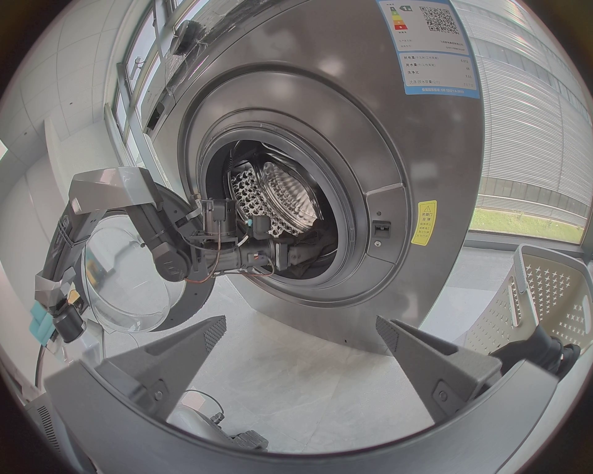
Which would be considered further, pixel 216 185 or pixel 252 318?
pixel 252 318

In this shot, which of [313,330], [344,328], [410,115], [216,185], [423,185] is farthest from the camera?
[313,330]

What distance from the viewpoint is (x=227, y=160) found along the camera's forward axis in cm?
27.7

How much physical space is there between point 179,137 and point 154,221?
18.1cm

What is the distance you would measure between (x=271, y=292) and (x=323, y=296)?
0.565ft

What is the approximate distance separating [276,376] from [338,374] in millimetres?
206

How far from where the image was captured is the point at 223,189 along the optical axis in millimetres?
352

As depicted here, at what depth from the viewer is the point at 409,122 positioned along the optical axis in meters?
0.098

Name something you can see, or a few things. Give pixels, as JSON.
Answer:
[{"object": "basket", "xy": [543, 301]}]

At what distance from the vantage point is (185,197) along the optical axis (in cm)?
35.5

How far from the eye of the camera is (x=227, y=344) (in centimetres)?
56.1

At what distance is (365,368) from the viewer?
384 mm

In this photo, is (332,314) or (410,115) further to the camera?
(332,314)

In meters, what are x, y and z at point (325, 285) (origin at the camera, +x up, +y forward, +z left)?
(-0.094, 0.297, -0.054)

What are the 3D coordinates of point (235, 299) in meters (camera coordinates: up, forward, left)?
(-0.324, 0.765, 0.318)

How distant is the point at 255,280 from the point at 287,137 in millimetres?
380

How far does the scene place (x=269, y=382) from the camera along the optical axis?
414 millimetres

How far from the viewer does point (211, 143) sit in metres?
0.216
